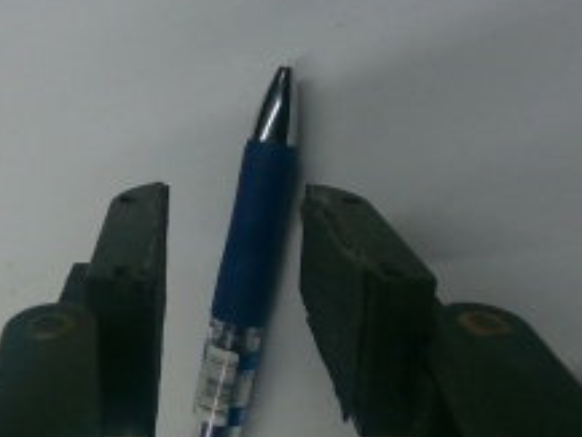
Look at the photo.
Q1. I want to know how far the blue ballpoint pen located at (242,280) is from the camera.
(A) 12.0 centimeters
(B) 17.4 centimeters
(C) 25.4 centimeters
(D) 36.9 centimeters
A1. A

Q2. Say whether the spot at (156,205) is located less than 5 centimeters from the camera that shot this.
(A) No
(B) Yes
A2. A

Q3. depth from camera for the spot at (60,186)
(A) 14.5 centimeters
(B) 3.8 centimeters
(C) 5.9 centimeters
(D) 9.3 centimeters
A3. A

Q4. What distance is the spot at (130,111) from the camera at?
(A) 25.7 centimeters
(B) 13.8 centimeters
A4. B

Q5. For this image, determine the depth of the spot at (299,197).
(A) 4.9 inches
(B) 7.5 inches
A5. A

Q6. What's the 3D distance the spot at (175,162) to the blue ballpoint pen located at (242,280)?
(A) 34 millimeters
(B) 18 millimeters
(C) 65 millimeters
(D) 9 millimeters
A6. A

